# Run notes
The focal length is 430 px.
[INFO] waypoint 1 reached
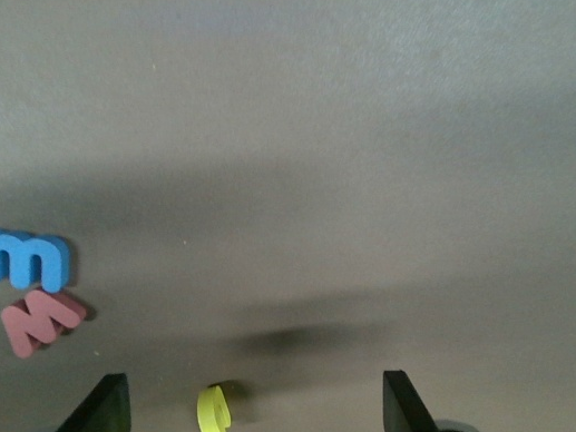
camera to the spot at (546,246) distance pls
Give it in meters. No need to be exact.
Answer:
It's roughly 0.20 meters from the lens.
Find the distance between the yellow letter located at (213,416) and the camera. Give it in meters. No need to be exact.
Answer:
0.19 meters, roughly.
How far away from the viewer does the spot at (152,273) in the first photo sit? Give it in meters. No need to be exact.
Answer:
The depth is 0.19 meters.
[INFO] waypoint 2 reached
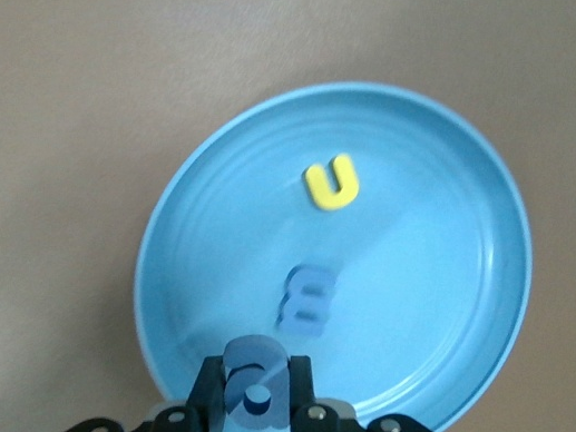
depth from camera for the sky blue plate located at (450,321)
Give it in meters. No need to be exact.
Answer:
The sky blue plate located at (450,321) sits about 0.24 meters away.
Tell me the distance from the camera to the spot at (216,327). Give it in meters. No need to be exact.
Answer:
The spot at (216,327) sits about 0.22 meters away.
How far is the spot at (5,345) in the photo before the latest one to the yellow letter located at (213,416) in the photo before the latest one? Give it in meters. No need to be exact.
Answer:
Best guess: 0.11 meters.
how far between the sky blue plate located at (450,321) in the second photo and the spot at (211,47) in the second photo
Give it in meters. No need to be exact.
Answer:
It's about 0.19 meters.
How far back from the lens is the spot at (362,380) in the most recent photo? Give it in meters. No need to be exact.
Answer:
I'd say 0.24 meters.
